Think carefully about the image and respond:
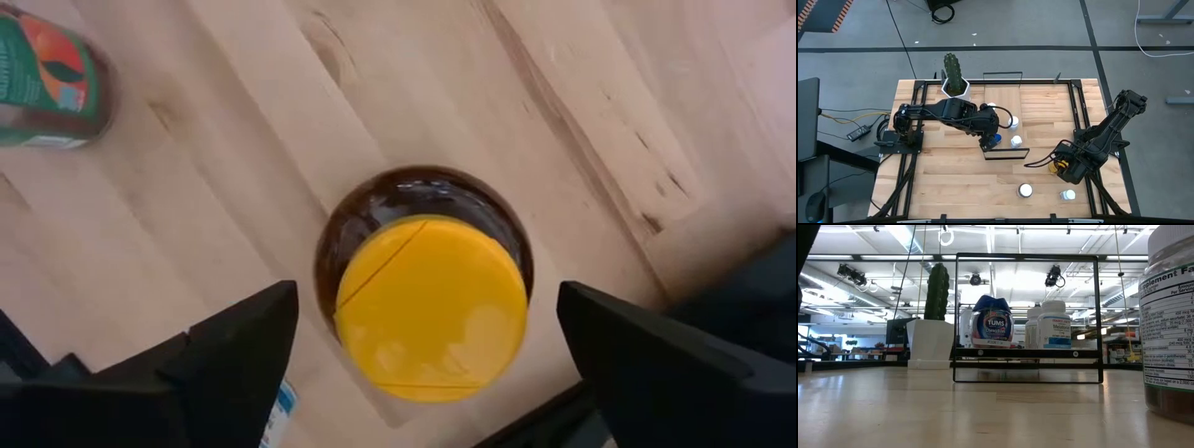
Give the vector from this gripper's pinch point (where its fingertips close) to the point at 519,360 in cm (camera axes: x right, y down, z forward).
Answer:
(6.5, 6.1, 13.5)

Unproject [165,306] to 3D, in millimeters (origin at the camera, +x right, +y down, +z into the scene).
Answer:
(-137, 47, 240)

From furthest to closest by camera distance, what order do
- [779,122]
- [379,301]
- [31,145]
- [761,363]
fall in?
1. [779,122]
2. [31,145]
3. [379,301]
4. [761,363]

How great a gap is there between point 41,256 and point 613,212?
0.334m

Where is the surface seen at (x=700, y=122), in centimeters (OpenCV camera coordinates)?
(16.9, -5.8, 22.1)

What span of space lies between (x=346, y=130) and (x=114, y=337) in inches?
7.43

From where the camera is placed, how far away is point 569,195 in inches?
8.98

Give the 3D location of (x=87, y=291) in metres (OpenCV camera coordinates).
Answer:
(-0.183, 0.038, 0.239)

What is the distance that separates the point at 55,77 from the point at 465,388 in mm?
217

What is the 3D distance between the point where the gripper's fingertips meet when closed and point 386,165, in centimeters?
12.9

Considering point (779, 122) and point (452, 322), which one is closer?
point (452, 322)

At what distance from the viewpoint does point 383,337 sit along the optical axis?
0.327ft

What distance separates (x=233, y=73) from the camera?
0.219 m

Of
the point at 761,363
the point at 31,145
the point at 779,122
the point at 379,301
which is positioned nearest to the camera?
the point at 761,363

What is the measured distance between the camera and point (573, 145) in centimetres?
22.4

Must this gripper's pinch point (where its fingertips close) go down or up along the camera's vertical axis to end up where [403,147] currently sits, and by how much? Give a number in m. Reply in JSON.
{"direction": "up", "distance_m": 0.063}

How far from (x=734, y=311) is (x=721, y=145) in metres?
0.091

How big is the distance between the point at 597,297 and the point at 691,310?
173mm

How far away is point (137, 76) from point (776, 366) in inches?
10.85

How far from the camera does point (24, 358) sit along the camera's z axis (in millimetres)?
245

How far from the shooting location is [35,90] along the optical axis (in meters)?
0.172

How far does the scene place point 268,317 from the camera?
86mm

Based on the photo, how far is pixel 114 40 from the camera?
8.54 inches

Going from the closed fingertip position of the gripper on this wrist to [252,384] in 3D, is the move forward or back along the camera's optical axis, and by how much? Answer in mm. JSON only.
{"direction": "back", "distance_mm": 28}

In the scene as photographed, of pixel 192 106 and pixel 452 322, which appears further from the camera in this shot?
pixel 192 106

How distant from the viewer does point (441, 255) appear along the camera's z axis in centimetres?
9.7

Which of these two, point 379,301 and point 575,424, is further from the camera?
point 575,424
